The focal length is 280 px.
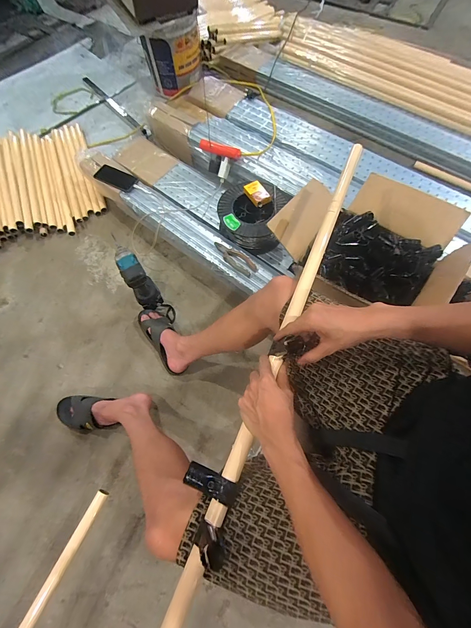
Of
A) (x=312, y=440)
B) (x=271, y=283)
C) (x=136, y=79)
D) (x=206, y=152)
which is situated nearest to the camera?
(x=312, y=440)

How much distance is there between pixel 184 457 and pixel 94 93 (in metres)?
1.79

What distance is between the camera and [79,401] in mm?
856

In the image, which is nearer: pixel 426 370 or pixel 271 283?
pixel 426 370

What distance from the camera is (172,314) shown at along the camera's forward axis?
1.01 meters

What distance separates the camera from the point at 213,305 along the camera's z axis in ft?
3.39

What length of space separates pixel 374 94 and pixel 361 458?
1535mm

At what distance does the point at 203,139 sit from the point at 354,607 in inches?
51.84

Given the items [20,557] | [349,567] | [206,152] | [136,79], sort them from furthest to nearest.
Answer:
[136,79] → [206,152] → [20,557] → [349,567]

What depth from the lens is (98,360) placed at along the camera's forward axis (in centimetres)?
96.6

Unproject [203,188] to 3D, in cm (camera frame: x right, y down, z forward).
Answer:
(-12.5, -49.4, 112.3)

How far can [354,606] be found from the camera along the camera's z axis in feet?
0.89

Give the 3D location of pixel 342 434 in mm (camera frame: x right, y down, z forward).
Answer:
(162, 183, 432)

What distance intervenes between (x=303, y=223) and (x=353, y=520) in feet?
2.23

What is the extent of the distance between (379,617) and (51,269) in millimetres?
1275

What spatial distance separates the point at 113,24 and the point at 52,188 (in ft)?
4.41

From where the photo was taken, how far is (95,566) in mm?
744

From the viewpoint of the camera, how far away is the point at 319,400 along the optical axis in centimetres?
48.4

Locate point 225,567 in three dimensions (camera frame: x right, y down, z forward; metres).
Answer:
(-0.015, 0.355, 0.399)

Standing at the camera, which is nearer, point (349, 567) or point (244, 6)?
point (349, 567)

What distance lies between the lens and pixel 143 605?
0.70 metres

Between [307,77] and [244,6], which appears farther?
[244,6]

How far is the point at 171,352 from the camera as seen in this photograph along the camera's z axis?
0.88 meters
